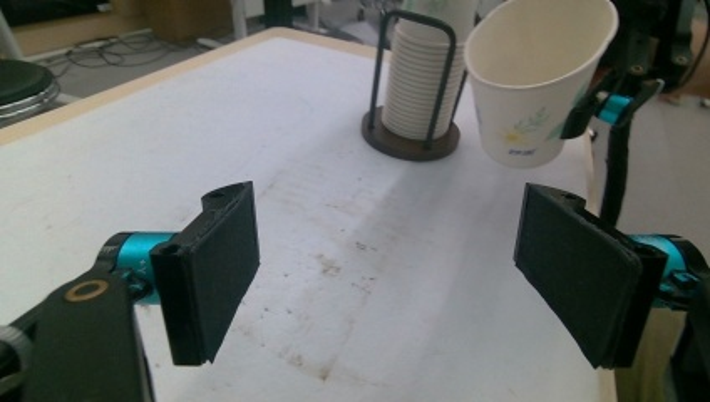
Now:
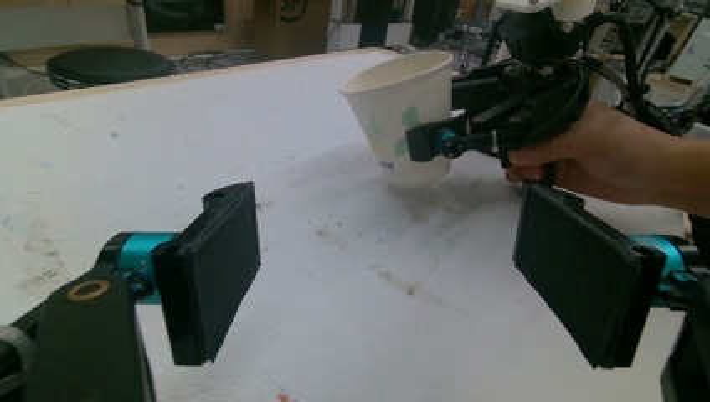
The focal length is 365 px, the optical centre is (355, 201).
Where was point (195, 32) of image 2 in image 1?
[75, 18]
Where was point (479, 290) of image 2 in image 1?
[397, 348]
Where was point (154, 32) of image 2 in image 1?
[25, 25]
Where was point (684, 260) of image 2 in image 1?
on the gripper
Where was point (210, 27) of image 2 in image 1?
[92, 8]
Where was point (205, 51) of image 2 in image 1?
[93, 38]
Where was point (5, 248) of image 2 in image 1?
out of view
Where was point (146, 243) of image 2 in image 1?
on the gripper
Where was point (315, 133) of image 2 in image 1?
[210, 173]
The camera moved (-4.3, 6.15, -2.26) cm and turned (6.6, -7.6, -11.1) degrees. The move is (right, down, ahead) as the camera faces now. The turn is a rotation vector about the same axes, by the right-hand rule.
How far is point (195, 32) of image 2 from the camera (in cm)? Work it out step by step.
Same point in image 1: (75, 18)
Lens distortion: small
With the camera's turn undone = (75, 18) rotated by (-6.6, 7.6, 11.1) degrees = (187, 41)
Disparity in y = 41 - 32 = 9 px, too small to triangulate
Depth ≈ 247.7 cm
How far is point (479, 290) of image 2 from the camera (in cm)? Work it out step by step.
Same point in image 1: (397, 348)
Lens distortion: small
With the camera's turn undone = (397, 348) rotated by (-6.6, 7.6, 11.1) degrees = (415, 414)
Disparity in y = 414 - 290 = 124 px
Pixels from centre = 414 - 201 = 213 px
Depth = (focal length × move down - pixels from centre × move ahead) / disparity = (365 × 6.15 - 213 × (-2.26)) / 124 = (2244.75 - (-481.38)) / 124 = 2726.13 / 124 = 22.0 cm
